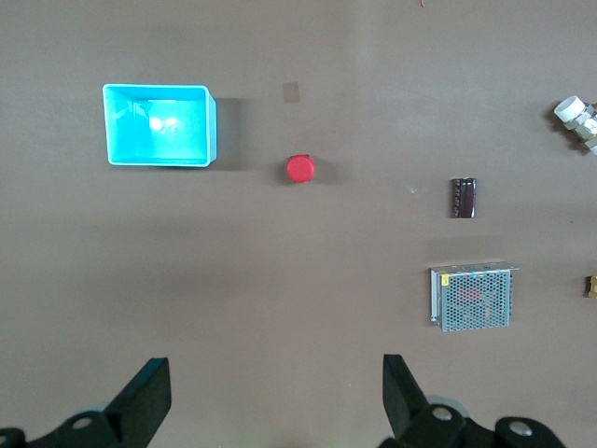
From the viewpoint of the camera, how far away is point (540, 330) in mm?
622

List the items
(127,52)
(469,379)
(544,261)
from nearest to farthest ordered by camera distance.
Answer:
1. (127,52)
2. (544,261)
3. (469,379)

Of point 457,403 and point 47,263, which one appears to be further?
point 457,403

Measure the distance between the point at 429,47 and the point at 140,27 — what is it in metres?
0.437

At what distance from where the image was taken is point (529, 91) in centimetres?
55.0

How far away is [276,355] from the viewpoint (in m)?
0.635

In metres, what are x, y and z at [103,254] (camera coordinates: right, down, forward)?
(-0.334, 0.044, 0.605)

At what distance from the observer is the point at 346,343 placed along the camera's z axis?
0.630 metres

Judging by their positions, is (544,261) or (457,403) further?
(457,403)

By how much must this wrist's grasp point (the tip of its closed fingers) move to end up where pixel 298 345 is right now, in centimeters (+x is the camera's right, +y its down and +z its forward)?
(0.6, 14.3, 46.7)

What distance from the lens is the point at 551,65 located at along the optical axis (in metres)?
0.543

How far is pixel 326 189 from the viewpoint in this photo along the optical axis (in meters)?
0.582

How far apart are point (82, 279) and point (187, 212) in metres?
0.221

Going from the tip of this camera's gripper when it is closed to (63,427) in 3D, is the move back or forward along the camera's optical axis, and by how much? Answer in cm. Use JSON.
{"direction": "back", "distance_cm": 6.1}

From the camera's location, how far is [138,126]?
1.848 ft

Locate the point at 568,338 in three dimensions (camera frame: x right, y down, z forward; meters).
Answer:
(0.466, 0.192, 0.624)

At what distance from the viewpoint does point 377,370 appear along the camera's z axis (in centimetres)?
63.8

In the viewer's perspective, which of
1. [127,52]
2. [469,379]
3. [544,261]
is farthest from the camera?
[469,379]

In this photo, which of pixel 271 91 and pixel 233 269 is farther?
pixel 233 269

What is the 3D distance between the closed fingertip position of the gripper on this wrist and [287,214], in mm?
435

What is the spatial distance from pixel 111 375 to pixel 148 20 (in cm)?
59.9

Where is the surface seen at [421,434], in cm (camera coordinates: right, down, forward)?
(3.2, 5.5, 9.5)

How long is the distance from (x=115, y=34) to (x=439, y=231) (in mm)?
592

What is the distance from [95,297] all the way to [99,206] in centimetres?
15.9

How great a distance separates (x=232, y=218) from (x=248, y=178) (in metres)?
0.071

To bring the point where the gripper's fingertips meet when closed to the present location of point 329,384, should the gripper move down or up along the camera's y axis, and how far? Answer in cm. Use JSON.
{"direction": "down", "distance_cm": 21.7}

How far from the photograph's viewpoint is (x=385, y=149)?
57.0 centimetres
